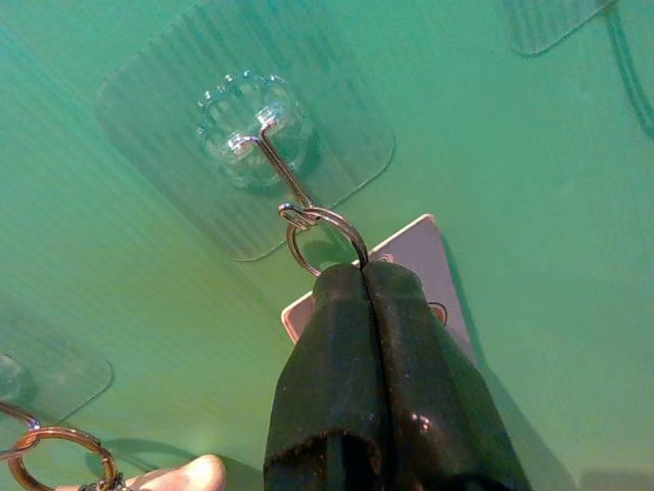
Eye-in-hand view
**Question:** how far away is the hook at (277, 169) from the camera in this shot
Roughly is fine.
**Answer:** 0.10 metres.

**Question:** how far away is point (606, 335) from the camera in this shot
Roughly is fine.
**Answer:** 0.16 metres.

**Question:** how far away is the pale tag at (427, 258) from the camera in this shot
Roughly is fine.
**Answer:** 0.12 metres.

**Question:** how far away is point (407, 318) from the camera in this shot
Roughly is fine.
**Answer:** 0.07 metres.

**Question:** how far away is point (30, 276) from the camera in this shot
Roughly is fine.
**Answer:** 0.10 metres.

